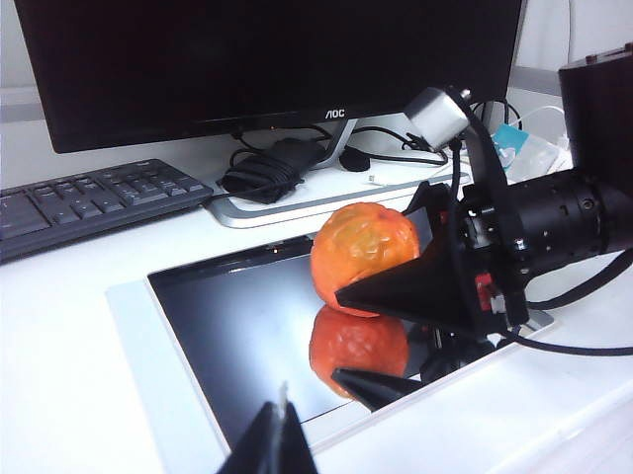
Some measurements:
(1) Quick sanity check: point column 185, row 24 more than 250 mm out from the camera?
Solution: Yes
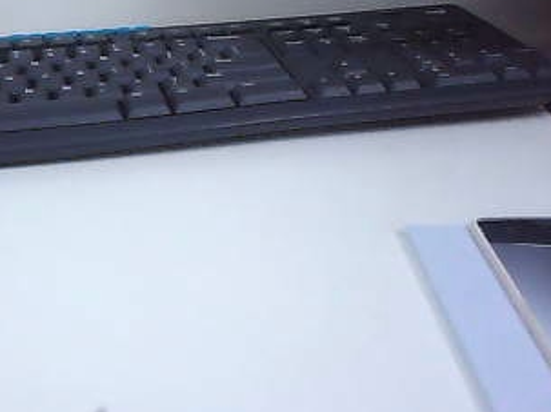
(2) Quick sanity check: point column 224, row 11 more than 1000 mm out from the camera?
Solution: No
